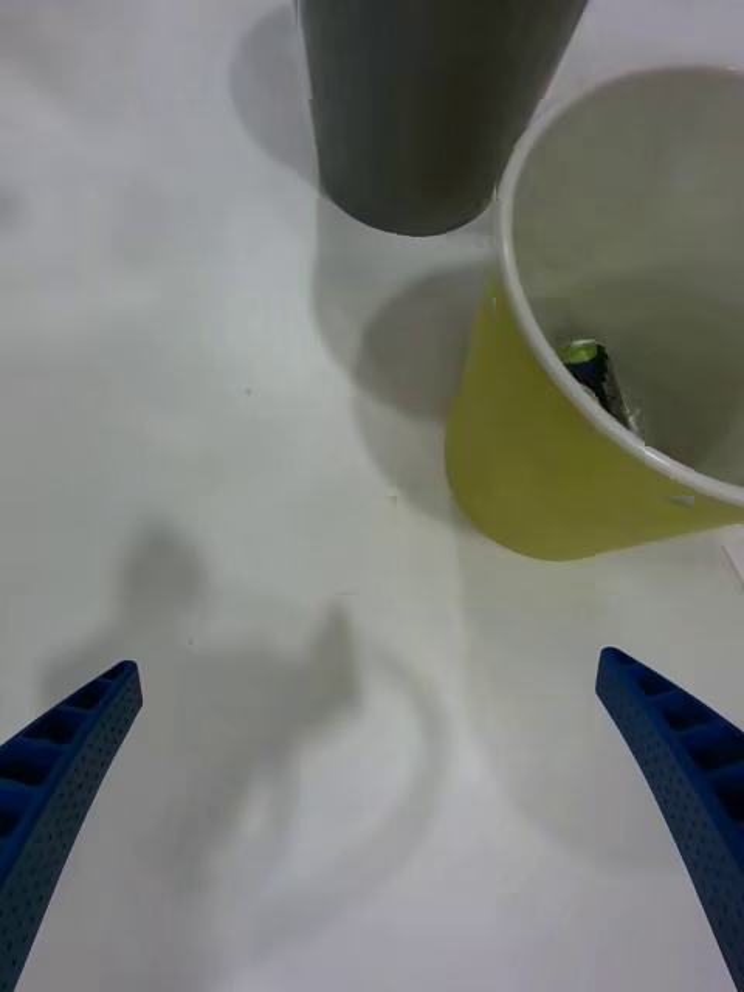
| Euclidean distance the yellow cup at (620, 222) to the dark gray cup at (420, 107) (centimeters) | 14.4 |
